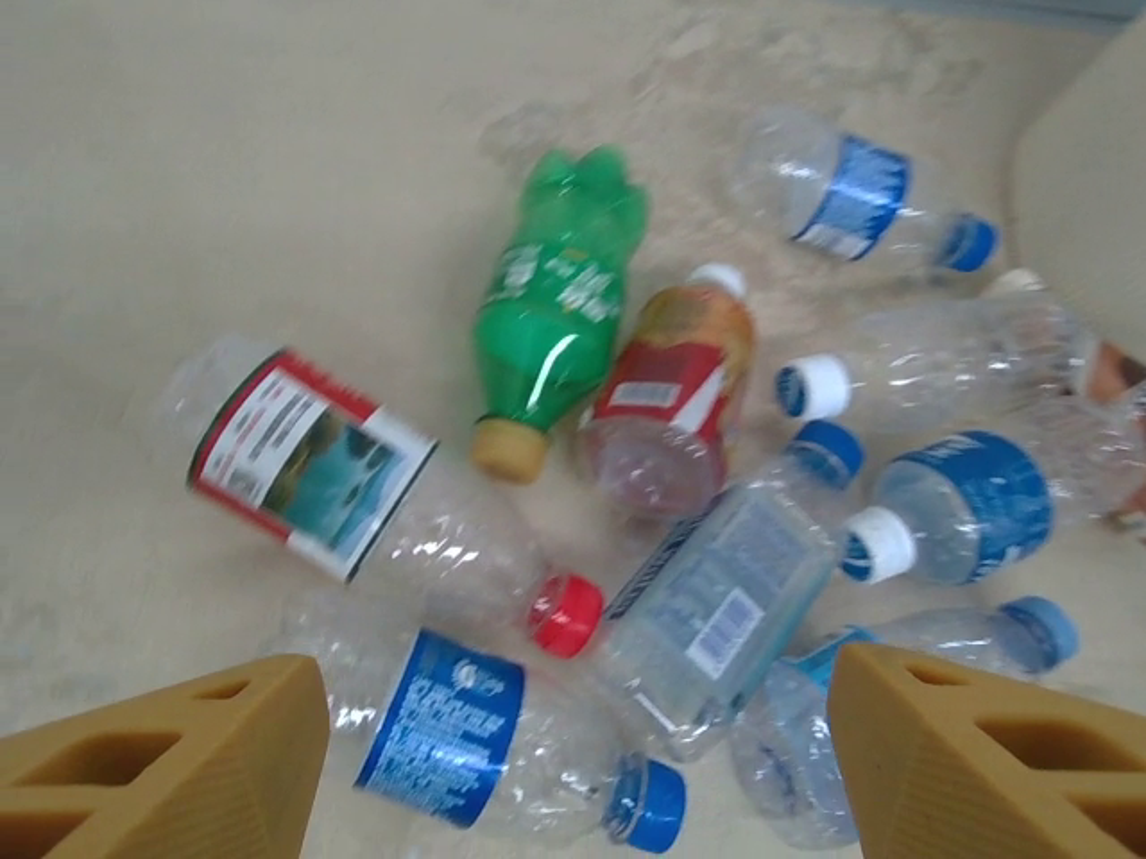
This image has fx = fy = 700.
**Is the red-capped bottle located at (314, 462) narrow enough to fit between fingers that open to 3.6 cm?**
No

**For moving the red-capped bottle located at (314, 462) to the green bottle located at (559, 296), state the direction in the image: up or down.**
up

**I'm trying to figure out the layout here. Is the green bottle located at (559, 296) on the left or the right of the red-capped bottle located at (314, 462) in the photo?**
right

